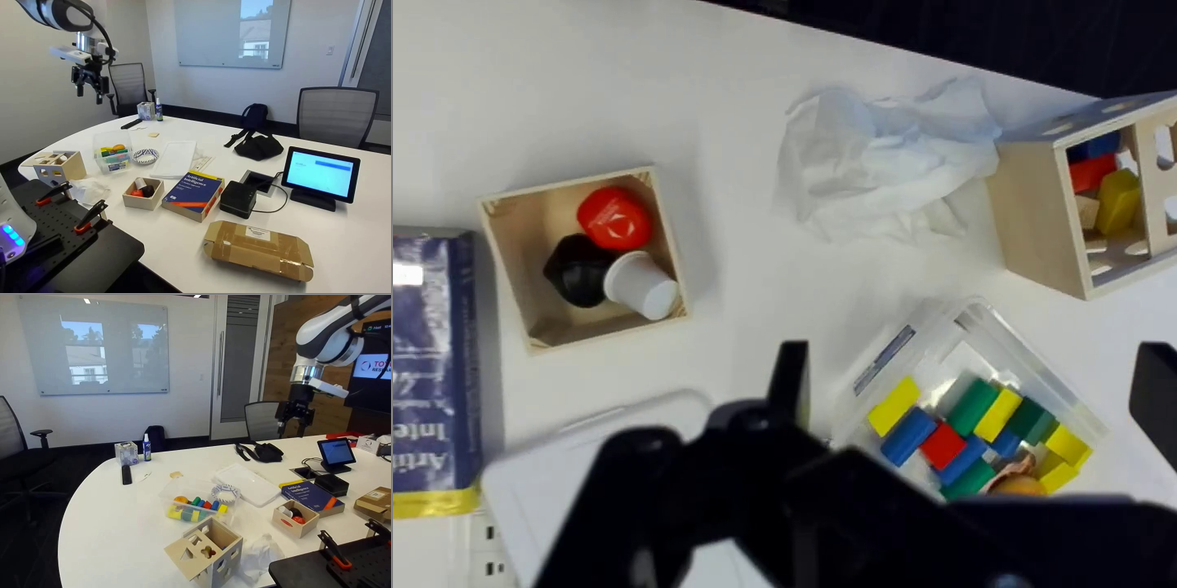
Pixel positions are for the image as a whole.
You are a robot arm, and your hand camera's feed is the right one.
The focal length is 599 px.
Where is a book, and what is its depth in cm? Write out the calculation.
Position in the image: (396, 326)
Edges: (406, 233), (406, 516)
Size in pixels = 516 - 233 = 283 px
Physical size ≈ 23.1 cm
Depth = focal length · physical size / size in pixels = 599 · 23.1 / 283 = 48.9 cm
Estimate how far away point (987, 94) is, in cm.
58.8
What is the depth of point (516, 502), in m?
0.535
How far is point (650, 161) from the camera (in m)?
0.530
